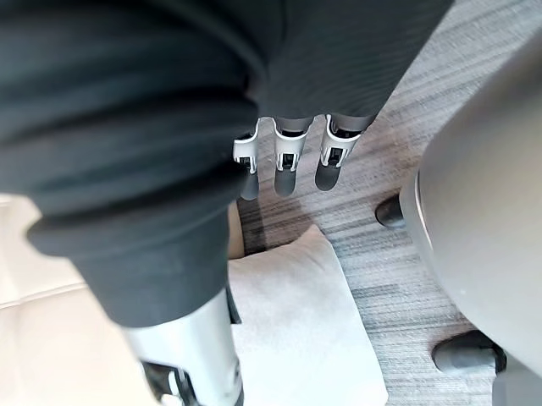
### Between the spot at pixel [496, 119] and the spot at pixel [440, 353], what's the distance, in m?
Around 0.532 m

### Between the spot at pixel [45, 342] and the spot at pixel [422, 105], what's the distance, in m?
Around 0.714 m

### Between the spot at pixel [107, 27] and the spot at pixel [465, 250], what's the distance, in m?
Around 0.176 m

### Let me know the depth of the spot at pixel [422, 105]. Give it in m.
Around 0.500 m

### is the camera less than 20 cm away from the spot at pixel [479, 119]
Yes

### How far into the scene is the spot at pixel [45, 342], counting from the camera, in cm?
Around 31.6 cm

